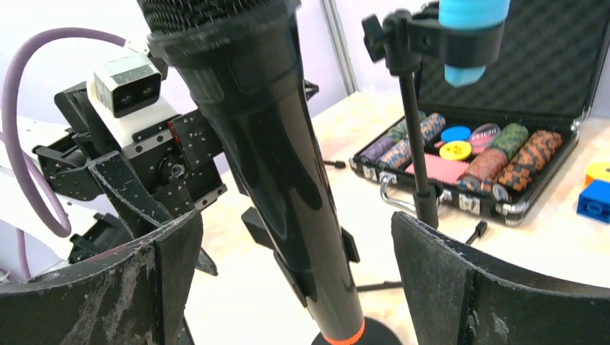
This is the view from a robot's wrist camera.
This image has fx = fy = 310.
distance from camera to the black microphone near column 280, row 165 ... 12 centimetres.
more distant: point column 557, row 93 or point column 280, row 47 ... Point column 557, row 93.
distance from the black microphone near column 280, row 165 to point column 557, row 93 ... 56 centimetres.
